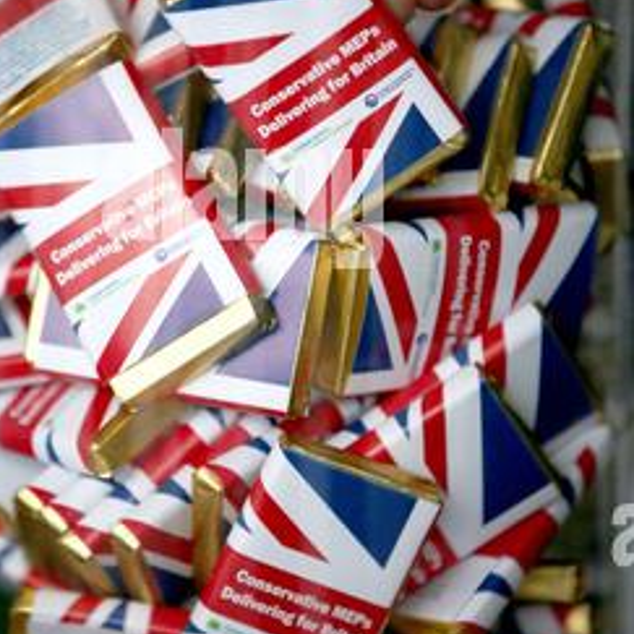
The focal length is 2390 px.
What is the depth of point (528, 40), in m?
0.430
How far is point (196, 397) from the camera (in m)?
0.407
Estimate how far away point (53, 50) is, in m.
0.416
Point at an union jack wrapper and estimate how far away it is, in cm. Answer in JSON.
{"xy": [144, 262], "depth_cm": 40.3}
